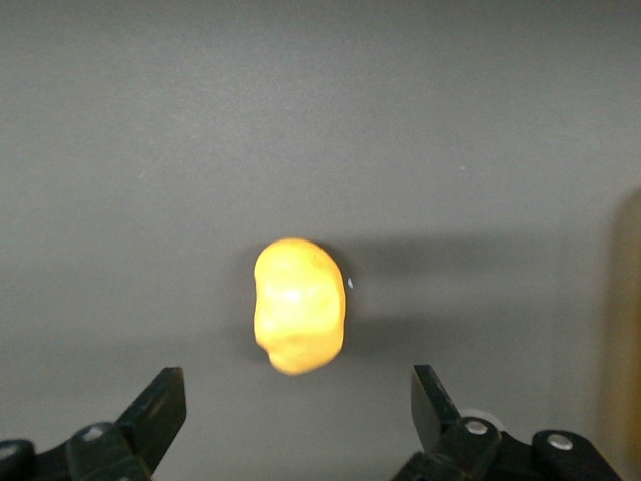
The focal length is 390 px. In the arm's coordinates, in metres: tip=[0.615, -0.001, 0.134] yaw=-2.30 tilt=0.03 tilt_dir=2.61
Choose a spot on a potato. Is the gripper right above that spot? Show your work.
Potato: at (298, 319)
Spot straight below the gripper: (307, 323)
Offset right in the image ≈ -0.005 m
Offset up in the image ≈ 0.004 m
Image right, in the arm's axes = (cos(yaw), sin(yaw)) = (cos(-2.30), sin(-2.30)) = (-0.666, -0.746)
Image up, in the arm's axes = (-sin(yaw), cos(yaw)) = (0.746, -0.666)
Move = offset right × image right + offset up × image up = -0.005 × (-0.666, -0.746) + 0.004 × (0.746, -0.666) = (0.006, 0.001) m
Goal = tip + move = (0.615, -0.001) + (0.006, 0.001) = (0.621, 0.000) m
Distance to move = √(0.006² + 0.001²) = 0.006 m
Lined up (within 0.02 m)? 0.006 < 0.02, so yes
